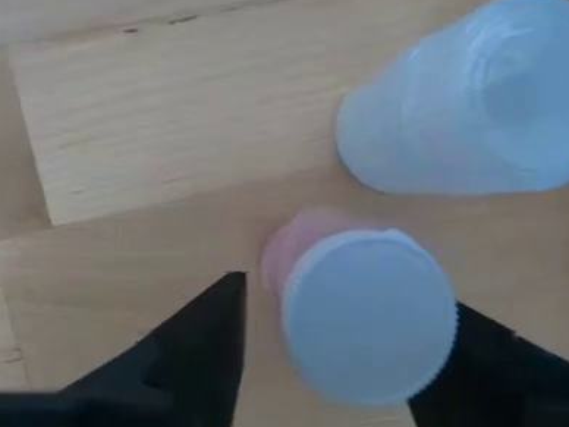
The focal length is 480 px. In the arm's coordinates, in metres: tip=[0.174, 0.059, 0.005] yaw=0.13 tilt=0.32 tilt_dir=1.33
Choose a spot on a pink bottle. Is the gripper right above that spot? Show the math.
Pink bottle: at (367, 310)
Spot straight below the gripper: (325, 287)
Offset right in the picture ~ -0.002 m
Offset up in the picture ~ 0.006 m (measured in the arm's xy plane; from this camera angle, the point appears below the landing spot)
Picture right, in the arm's axes = (cos(yaw), sin(yaw)) = (cos(0.13), sin(0.13)) = (0.992, 0.130)
Picture up, in the arm's axes = (-sin(yaw), cos(yaw)) = (-0.130, 0.992)
Move = offset right * picture right + offset up * picture up = -0.002 * (0.992, 0.130) + 0.006 * (-0.130, 0.992) = (-0.003, 0.006) m
Target = tip + move = (0.174, 0.059) + (-0.003, 0.006) = (0.171, 0.065) m
Length of the move = sqrt((-0.003)**2 + 0.006**2) = 0.007 m
Lined up (within 0.02 m)? 0.007 < 0.02, so yes
